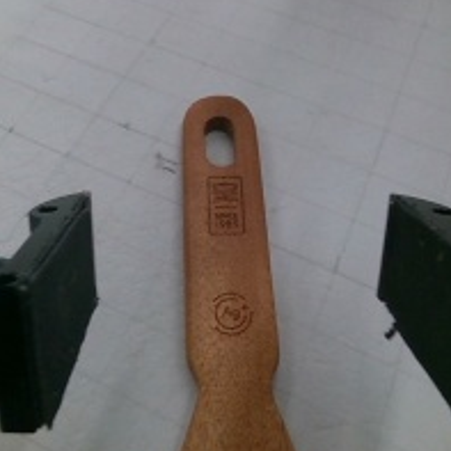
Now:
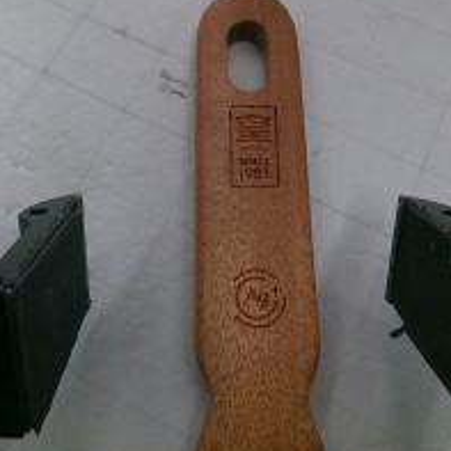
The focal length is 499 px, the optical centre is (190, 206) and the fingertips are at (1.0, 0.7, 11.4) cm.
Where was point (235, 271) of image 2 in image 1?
[214, 294]
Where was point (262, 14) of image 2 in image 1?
[229, 111]
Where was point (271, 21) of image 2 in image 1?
[236, 116]
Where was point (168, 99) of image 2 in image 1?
[161, 174]
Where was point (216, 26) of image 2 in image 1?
[196, 120]
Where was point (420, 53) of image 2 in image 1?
[348, 137]
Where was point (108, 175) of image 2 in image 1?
[117, 230]
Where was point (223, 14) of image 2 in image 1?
[201, 112]
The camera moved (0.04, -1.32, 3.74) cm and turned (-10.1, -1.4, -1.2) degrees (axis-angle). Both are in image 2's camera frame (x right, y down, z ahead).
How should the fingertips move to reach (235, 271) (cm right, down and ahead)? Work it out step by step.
Same point in image 1: (214, 294)
Lens distortion: small
Corrected for the turn = (214, 294) rotated by (10.1, 1.4, 1.2) degrees = (225, 206)
Shift in y = 206 - 271 = -65 px
Pixels from centre = 206 - 206 = 0 px
Depth = (focal length * move down - pixels from centre * move ahead) / shift = (499 * (-1.32) - 0 * 3.74) / (-65) = (-658.68 - 0) / (-65) = -658.68 / (-65) = 10.1 cm
Right of the camera = (x - centre x) * depth / focal length = (235 - 190) * 10.1 / 499 = 0.9 cm
Down from the camera = (y - centre y) * depth / focal length = (271 - 206) * 10.1 / 499 = 1.3 cm
Offset = (right, down, depth) - fingertips = (0.9, 1.3, 10.1) - (1.0, 0.7, 11.4) = (-0.1, 0.6, -1.3) cm
Between the fingers? yes
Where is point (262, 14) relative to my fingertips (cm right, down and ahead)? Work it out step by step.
Same point in image 1: (229, 111)
Lens distortion: small
Corrected for the turn = (229, 111) rotated by (10.1, 1.4, 1.2) degrees = (247, 16)
Shift in x = 247 - 262 = -15 px
Pixels from centre = 247 - 190 = 57 px
Depth = (focal length * move right - pixels from centre * move ahead) / shift = (499 * 0.04 - 57 * 3.74) / (-15) = (19.96 - 213.18) / (-15) = -193.22 / (-15) = 12.9 cm
Right of the camera = (x - centre x) * depth / focal length = (262 - 190) * 12.9 / 499 = 1.9 cm
Down from the camera = (y - centre y) * depth / focal length = (14 - 206) * 12.9 / 499 = -5.0 cm
Offset = (right, down, depth) - fingertips = (1.9, -5.0, 12.9) - (1.0, 0.7, 11.4) = (0.9, -5.7, 1.5) cm
Between the fingers? no
